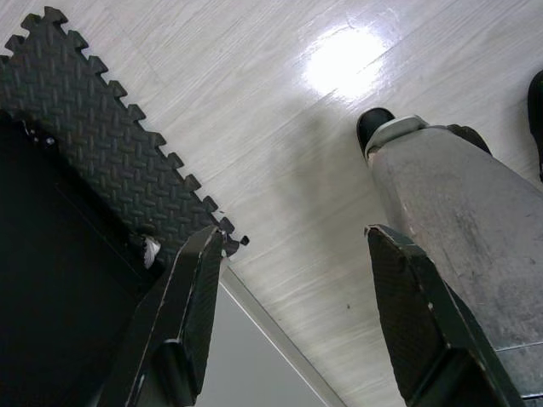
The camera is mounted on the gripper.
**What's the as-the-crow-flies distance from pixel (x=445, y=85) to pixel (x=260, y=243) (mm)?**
414 mm.

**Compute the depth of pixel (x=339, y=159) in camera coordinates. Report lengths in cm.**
60.4 cm.

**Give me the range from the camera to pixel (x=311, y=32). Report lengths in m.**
0.543 m.

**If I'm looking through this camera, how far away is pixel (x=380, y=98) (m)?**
0.560 m.

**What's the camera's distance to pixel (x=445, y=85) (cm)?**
54.0 cm.

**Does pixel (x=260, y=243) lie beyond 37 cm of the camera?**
Yes.

